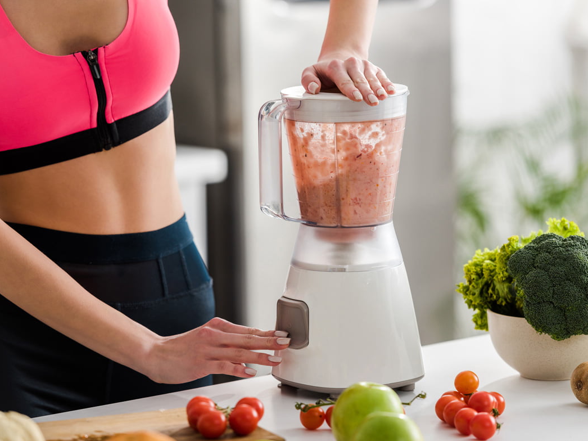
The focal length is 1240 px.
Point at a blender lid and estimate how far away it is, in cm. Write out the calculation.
Position in the image: (330, 95)
Edges: (280, 94), (407, 91)
Apparent span = √((407 - 280)² + (94 - 91)²) = 127 px
Actual span ≈ 15.3 cm
Depth = focal length · actual span / apparent span = 1240 · 15.3 / 127 = 149.4 cm
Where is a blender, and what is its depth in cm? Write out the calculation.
Position in the image: (340, 238)
Edges: (324, 93), (356, 382)
Apparent span = √((356 - 324)² + (382 - 93)²) = 291 px
Actual span ≈ 35.0 cm
Depth = focal length · actual span / apparent span = 1240 · 35.0 / 291 = 149.1 cm
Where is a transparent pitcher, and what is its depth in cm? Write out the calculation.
Position in the image: (332, 156)
Edges: (259, 155), (398, 159)
Apparent span = √((398 - 259)² + (159 - 155)²) = 139 px
Actual span ≈ 16.8 cm
Depth = focal length · actual span / apparent span = 1240 · 16.8 / 139 = 149.9 cm
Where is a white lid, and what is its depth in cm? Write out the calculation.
Position in the image: (341, 106)
Edges: (288, 106), (406, 107)
Apparent span = √((406 - 288)² + (107 - 106)²) = 118 px
Actual span ≈ 14.0 cm
Depth = focal length · actual span / apparent span = 1240 · 14.0 / 118 = 147.1 cm
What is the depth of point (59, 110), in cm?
156.9
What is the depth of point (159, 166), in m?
1.691
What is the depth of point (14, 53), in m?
1.520
